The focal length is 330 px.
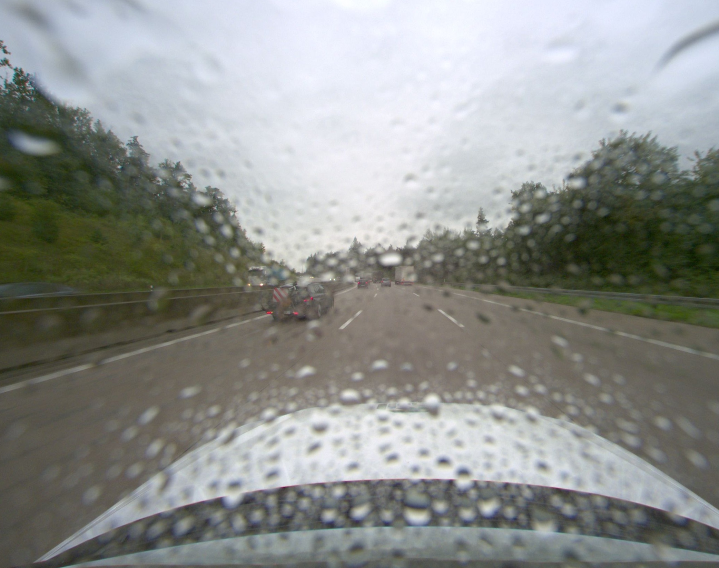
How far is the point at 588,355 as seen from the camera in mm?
5838

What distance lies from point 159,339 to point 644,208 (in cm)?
2267

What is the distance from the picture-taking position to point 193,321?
1197cm

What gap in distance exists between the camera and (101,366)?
6744 mm

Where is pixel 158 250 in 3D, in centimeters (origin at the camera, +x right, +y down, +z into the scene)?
(-3148, -533, 5786)

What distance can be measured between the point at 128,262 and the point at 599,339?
50.2 metres

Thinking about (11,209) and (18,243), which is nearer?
(18,243)

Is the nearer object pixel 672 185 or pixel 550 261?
pixel 672 185

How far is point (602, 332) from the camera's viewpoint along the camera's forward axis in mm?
8005

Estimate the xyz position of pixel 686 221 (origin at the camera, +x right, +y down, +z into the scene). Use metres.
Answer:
(15.70, -2.97, 14.16)

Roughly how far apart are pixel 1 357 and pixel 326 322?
6867mm

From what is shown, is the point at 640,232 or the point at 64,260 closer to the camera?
the point at 640,232

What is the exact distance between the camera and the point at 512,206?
3296 cm

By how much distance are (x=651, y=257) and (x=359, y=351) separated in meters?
18.8

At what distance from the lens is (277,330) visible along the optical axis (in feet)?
35.3

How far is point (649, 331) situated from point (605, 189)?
16.9 metres

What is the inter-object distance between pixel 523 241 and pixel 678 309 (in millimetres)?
21412

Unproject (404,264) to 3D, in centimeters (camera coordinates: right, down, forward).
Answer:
(947, -392, 6723)

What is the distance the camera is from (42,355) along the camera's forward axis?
731 cm

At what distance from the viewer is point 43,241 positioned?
1502 inches

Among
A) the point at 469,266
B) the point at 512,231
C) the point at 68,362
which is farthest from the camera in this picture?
the point at 469,266

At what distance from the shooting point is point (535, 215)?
30.2 metres

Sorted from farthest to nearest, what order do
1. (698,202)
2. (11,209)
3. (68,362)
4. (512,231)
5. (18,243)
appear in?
(11,209), (18,243), (512,231), (698,202), (68,362)
